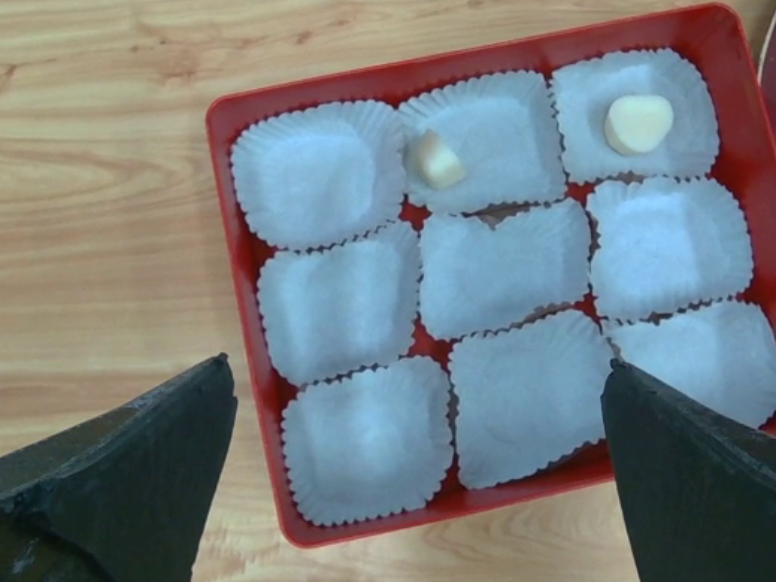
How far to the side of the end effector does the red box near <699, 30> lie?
right: 13.6 centimetres
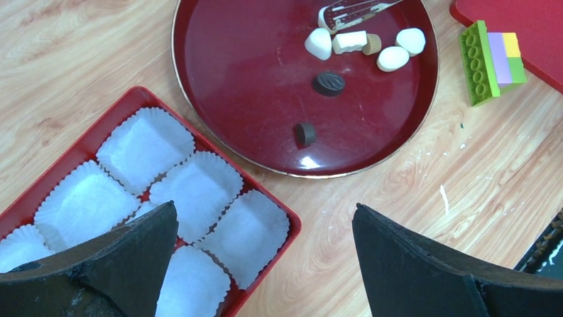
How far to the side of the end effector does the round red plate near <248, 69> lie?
left: 2.1 centimetres
